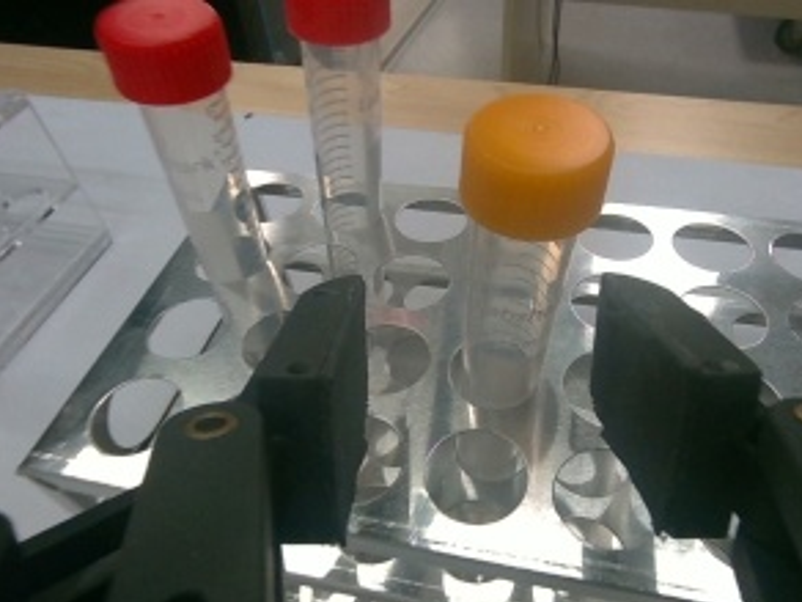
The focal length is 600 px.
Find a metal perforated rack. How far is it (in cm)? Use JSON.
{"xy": [506, 556], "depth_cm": 10.0}
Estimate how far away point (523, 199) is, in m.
0.08
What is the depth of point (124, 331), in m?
0.14
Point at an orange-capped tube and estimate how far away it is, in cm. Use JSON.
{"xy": [539, 141], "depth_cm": 8.2}
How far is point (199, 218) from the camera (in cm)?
13.0
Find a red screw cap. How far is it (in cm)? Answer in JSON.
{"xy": [163, 39], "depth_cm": 10.0}
